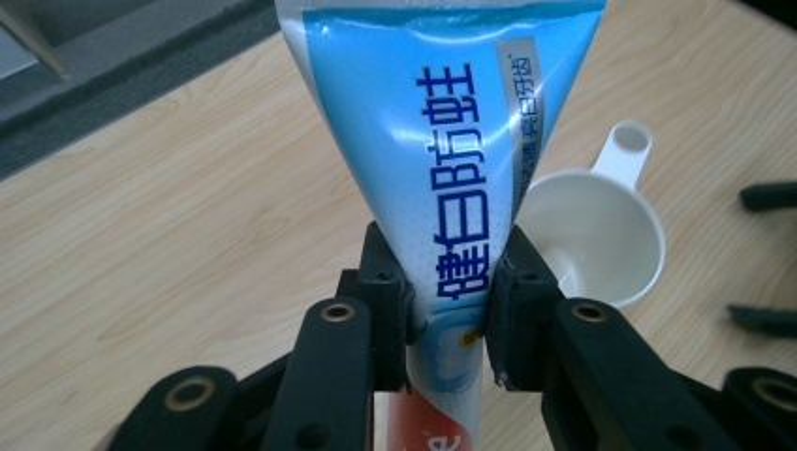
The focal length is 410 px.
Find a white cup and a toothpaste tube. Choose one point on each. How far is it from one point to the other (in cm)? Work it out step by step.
White cup: pixel (587, 220), depth ≈ 24.9 cm
Toothpaste tube: pixel (438, 77), depth ≈ 7.6 cm
Gap in the image plane ≈ 11.1 cm
Depth gap = 24.9 - 7.6 = 17.3 cm
Distance = sqrt(gap in the image plane^2 + depth gap^2) = sqrt(11.1^2 + 17.3^2) = 20.6 cm
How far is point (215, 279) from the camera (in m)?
0.305
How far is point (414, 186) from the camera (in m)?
0.079
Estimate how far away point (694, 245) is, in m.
0.301
